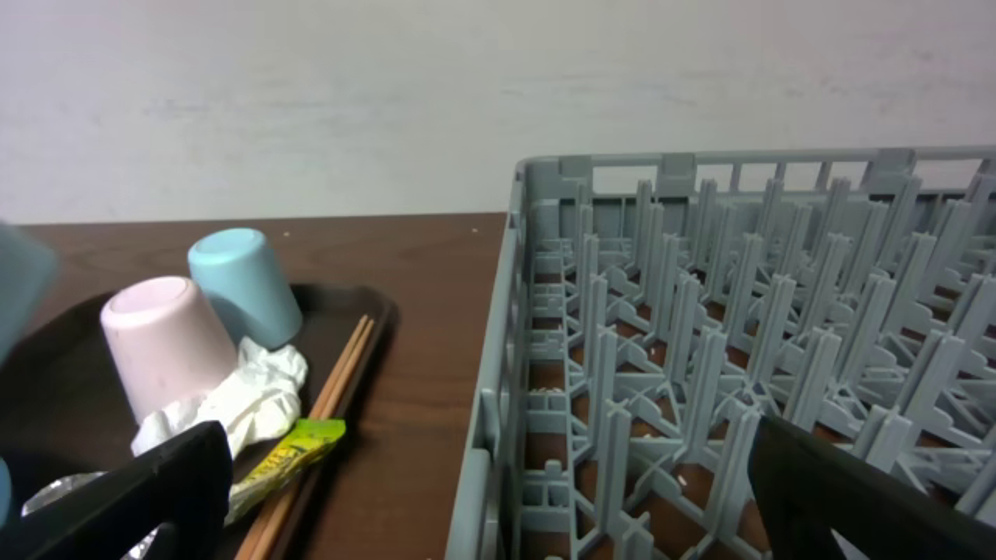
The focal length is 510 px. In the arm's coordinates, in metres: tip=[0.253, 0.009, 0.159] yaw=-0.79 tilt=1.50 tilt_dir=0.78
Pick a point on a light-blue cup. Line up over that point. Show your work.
Light-blue cup: pixel (240, 279)
Where the gripper would land: below the picture
Offset right in the picture ~ -0.196 m
Offset up in the picture ~ 0.257 m
Picture right, in the arm's axes = (cos(yaw), sin(yaw)) = (cos(-0.79), sin(-0.79)) = (0.704, -0.710)
Picture up, in the arm's axes = (-sin(yaw), cos(yaw)) = (0.710, 0.704)
Move = offset right * picture right + offset up * picture up = -0.196 * (0.704, -0.710) + 0.257 * (0.710, 0.704) = (0.044, 0.320) m
Goal = tip + move = (0.253, 0.009) + (0.044, 0.320) = (0.297, 0.329) m
Length of the move = sqrt(0.044**2 + 0.320**2) = 0.323 m
Lined up before moving (within 0.02 m)? 0.323 >= 0.02, so no
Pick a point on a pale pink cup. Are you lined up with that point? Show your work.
Pale pink cup: pixel (171, 344)
Where the gripper would land: below the picture
Offset right in the picture ~ -0.207 m
Offset up in the picture ~ 0.184 m
Picture right, in the arm's axes = (cos(yaw), sin(yaw)) = (cos(-0.79), sin(-0.79)) = (0.704, -0.710)
Picture up, in the arm's axes = (-sin(yaw), cos(yaw)) = (0.710, 0.704)
Move = offset right * picture right + offset up * picture up = -0.207 * (0.704, -0.710) + 0.184 * (0.710, 0.704) = (-0.015, 0.277) m
Goal = tip + move = (0.253, 0.009) + (-0.015, 0.277) = (0.238, 0.286) m
Length of the move = sqrt((-0.015)**2 + 0.277**2) = 0.277 m
Lined up (within 0.02 m)? 0.277 >= 0.02, so no
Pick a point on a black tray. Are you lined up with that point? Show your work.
Black tray: pixel (67, 422)
Where the gripper would land: below the picture
Offset right in the picture ~ -0.309 m
Offset up in the picture ~ 0.188 m
Picture right, in the arm's axes = (cos(yaw), sin(yaw)) = (cos(-0.79), sin(-0.79)) = (0.704, -0.710)
Picture up, in the arm's axes = (-sin(yaw), cos(yaw)) = (0.710, 0.704)
Move = offset right * picture right + offset up * picture up = -0.309 * (0.704, -0.710) + 0.188 * (0.710, 0.704) = (-0.084, 0.352) m
Goal = tip + move = (0.253, 0.009) + (-0.084, 0.352) = (0.169, 0.361) m
Length of the move = sqrt((-0.084)**2 + 0.352**2) = 0.362 m
Lined up (within 0.02 m)? 0.362 >= 0.02, so no
